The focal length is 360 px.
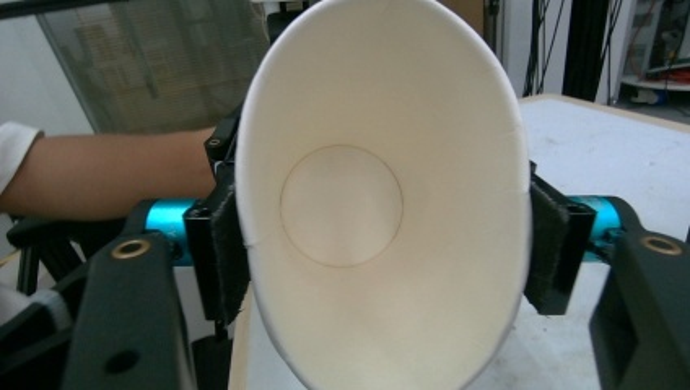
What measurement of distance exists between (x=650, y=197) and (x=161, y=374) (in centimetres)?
39.5

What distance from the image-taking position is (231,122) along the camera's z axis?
7.24 inches

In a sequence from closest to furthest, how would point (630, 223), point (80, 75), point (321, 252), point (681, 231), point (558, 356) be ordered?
point (630, 223), point (321, 252), point (558, 356), point (681, 231), point (80, 75)

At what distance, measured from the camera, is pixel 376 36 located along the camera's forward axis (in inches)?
3.68

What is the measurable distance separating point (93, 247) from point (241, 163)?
0.436 m

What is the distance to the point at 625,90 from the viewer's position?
2.454 meters

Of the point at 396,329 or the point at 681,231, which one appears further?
the point at 681,231

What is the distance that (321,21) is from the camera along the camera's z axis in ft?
0.273

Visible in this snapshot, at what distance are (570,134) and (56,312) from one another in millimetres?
538

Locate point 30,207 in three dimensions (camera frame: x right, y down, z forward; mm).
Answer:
(-296, 12, 331)

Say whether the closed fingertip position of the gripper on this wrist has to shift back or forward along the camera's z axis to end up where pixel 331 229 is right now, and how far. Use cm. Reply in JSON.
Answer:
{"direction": "forward", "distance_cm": 4.7}

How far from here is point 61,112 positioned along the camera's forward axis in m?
1.536

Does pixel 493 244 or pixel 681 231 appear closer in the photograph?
pixel 493 244

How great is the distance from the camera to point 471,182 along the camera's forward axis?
106 millimetres

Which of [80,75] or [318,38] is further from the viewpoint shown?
[80,75]

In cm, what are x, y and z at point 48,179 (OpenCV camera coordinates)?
(-27.1, -1.4, 32.0)

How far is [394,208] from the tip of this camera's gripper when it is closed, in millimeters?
41

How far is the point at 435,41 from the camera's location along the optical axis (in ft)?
0.302

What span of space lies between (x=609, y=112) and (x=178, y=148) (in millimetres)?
572

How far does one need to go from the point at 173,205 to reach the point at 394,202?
0.293 feet

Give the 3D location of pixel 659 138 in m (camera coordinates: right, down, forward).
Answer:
(0.367, -0.065, 0.409)

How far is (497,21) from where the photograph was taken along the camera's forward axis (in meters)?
1.784

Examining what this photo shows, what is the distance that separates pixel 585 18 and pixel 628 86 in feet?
5.559

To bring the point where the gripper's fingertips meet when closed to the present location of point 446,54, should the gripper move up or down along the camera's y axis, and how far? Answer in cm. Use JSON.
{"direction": "up", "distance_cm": 4.4}

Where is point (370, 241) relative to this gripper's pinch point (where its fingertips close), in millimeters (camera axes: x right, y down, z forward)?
(3, 14, 46)

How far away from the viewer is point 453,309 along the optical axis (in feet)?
0.323

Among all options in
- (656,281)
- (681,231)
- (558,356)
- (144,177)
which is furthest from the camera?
(144,177)
